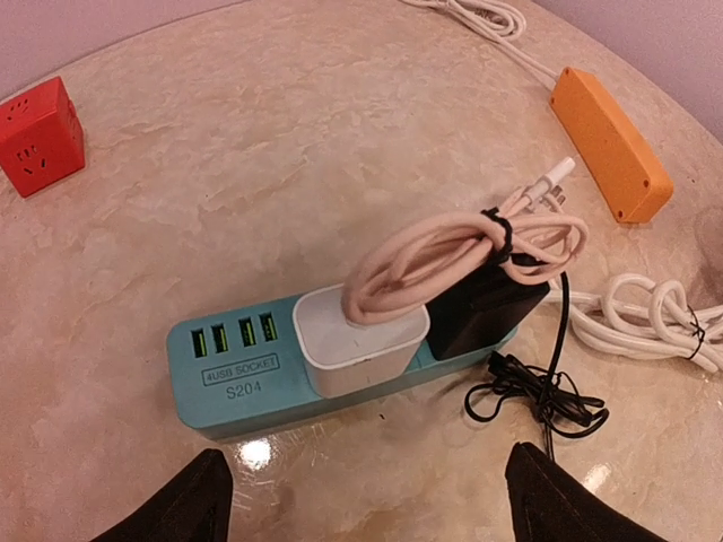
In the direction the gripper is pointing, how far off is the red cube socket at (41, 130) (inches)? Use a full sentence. Along where the gripper points, the separation between its tips and the red cube socket at (41, 130) is 6.2 inches.
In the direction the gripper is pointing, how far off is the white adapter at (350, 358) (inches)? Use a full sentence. Along where the gripper points, the separation between its tips and the white adapter at (350, 358) is 1.4 inches.
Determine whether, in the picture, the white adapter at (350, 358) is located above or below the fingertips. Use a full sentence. In the picture, the white adapter at (350, 358) is above the fingertips.
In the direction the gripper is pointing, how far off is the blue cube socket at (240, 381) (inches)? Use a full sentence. Along where the gripper points, the separation between its tips and the blue cube socket at (240, 381) is 2.2 inches.
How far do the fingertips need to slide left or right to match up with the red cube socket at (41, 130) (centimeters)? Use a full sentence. For the fingers to line up with the red cube socket at (41, 130), the hand should shift 21.8 centimeters to the left.
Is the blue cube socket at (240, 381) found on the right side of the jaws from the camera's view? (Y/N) N.
